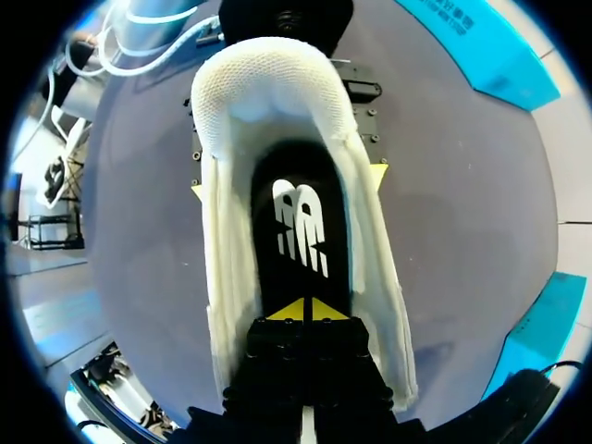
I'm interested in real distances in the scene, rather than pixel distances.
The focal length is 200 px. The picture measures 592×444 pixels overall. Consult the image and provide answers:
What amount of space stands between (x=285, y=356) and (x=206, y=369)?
179 millimetres

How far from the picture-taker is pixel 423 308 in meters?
0.16

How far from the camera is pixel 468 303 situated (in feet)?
0.51

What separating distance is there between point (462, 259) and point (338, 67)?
208 millimetres

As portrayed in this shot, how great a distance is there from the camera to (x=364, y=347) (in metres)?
0.07

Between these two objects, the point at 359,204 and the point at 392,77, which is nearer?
the point at 359,204

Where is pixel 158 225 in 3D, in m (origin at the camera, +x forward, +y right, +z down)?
(0.152, -0.150, -0.003)

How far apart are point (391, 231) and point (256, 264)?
11.1 cm

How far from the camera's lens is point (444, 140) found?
0.15 m

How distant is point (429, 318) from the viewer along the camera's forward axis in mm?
156

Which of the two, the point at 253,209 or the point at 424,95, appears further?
the point at 424,95

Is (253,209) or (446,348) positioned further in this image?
(446,348)

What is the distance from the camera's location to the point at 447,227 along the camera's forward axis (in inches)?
6.10

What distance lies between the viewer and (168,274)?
153 millimetres

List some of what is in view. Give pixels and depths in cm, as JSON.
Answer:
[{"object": "black insole", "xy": [301, 222], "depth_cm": 11.0}]

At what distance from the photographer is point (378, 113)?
0.499ft

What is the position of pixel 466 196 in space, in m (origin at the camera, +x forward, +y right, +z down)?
(0.154, 0.167, -0.033)

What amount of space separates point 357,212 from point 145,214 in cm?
20.5
